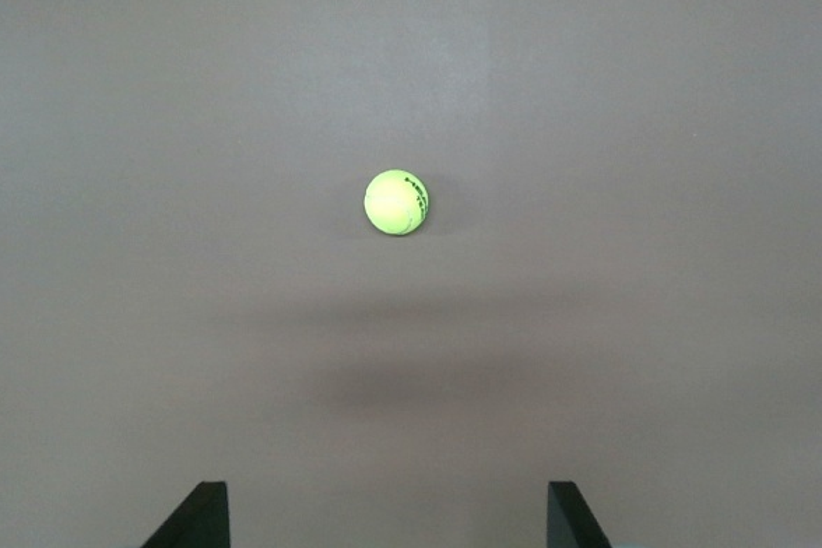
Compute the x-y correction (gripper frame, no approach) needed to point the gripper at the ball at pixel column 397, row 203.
16 millimetres left and 110 millimetres up
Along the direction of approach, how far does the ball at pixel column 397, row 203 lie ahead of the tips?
385 millimetres
